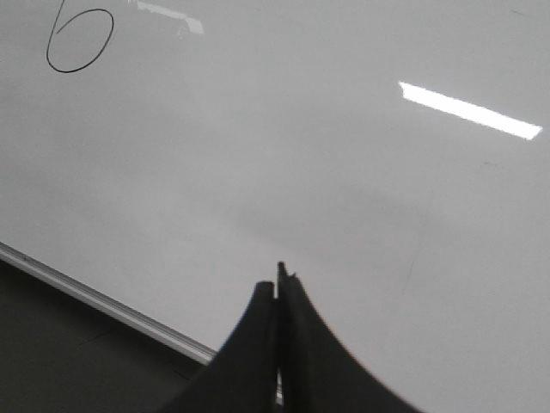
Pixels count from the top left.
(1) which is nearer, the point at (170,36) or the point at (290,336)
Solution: I'd say the point at (290,336).
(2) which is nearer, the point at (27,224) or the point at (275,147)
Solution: I'd say the point at (275,147).
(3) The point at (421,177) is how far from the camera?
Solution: About 322mm.
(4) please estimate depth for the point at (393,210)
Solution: The depth is 332mm.
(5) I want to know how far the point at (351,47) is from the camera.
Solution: Approximately 322mm.
